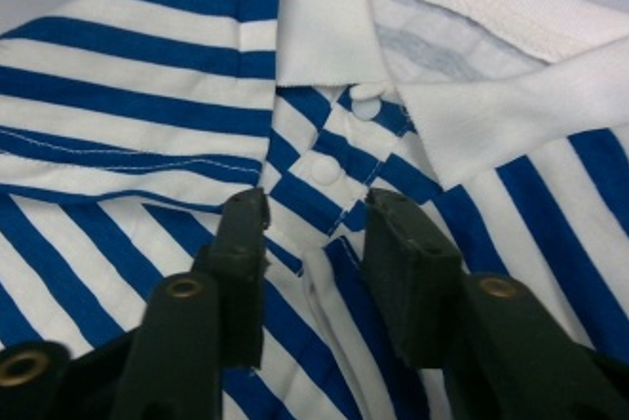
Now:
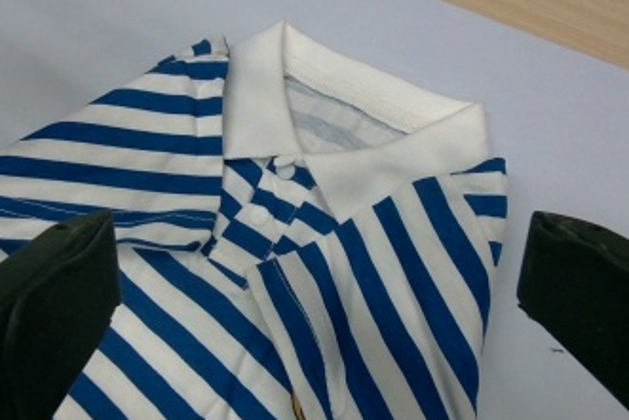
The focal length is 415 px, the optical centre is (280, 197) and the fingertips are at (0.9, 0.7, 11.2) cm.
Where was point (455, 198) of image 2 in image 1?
out of view
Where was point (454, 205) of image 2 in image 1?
out of view
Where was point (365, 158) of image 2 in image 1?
[491, 95]
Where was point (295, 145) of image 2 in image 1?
[383, 71]
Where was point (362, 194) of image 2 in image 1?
[480, 149]
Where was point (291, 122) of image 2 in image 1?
[376, 39]
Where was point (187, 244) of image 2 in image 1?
[219, 204]
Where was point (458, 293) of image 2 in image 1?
out of view
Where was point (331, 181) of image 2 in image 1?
[437, 126]
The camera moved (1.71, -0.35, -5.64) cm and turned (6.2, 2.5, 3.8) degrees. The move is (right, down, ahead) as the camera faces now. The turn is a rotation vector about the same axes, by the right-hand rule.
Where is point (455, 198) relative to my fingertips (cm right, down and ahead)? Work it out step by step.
Same point in image 1: out of view, so can't triangulate
Depth ≈ 16.1 cm
Right of the camera = (x - centre x) × depth / focal length = (455 - 280) × 16.1 / 415 = 6.8 cm
Down from the camera = (y - centre y) × depth / focal length = (198 - 197) × 16.1 / 415 = 0.0 cm
Offset = (right, down, depth) - fingertips = (6.8, 0.0, 16.1) - (0.9, 0.7, 11.2) = (5.9, -0.7, 4.9) cm
Between the fingers? no
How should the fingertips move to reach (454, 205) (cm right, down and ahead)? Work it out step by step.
Same point in image 1: out of view, so can't triangulate
Depth ≈ 16.0 cm
Right of the camera = (x - centre x) × depth / focal length = (454 - 280) × 16.0 / 415 = 6.7 cm
Down from the camera = (y - centre y) × depth / focal length = (205 - 197) × 16.0 / 415 = 0.3 cm
Offset = (right, down, depth) - fingertips = (6.7, 0.3, 16.0) - (0.9, 0.7, 11.2) = (5.8, -0.4, 4.8) cm
Between the fingers? no
